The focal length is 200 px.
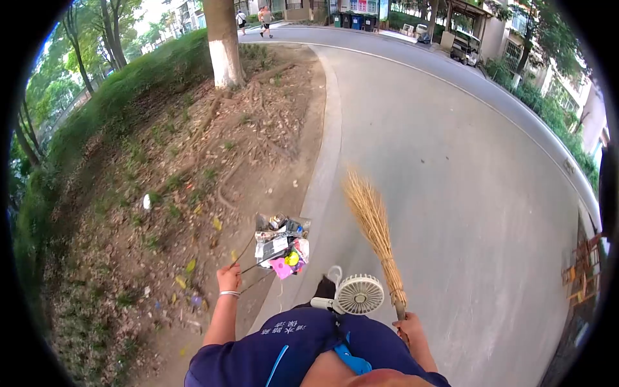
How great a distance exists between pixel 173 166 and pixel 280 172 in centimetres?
114.2

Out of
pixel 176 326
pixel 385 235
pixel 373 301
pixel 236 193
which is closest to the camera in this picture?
pixel 373 301

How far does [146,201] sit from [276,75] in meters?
2.635

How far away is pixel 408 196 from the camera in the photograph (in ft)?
5.588

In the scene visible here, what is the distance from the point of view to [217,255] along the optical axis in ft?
4.543

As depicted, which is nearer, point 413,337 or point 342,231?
point 413,337

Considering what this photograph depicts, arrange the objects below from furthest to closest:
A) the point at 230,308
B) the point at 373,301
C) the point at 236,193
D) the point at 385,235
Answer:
the point at 236,193 → the point at 385,235 → the point at 230,308 → the point at 373,301

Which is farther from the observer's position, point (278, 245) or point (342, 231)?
point (342, 231)

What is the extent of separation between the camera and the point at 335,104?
249.8 cm

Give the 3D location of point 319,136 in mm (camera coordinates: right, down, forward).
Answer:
(76, -645, 2178)

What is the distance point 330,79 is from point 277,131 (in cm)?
158.8

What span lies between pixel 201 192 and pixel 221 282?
1.363m

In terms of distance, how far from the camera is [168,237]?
1287mm

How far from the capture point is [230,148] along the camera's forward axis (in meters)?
1.893

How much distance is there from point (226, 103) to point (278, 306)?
2469 millimetres

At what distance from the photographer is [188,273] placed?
1209mm

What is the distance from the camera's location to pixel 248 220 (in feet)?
5.311

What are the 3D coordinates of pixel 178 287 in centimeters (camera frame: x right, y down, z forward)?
(-102.6, 72.0, 114.1)

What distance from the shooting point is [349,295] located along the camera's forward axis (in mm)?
328

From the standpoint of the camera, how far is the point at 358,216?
3.424ft

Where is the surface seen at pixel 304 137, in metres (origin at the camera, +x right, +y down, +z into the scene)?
(-0.081, -0.614, 2.127)

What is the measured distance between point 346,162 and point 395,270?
134.8cm

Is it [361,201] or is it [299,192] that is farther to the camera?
[299,192]
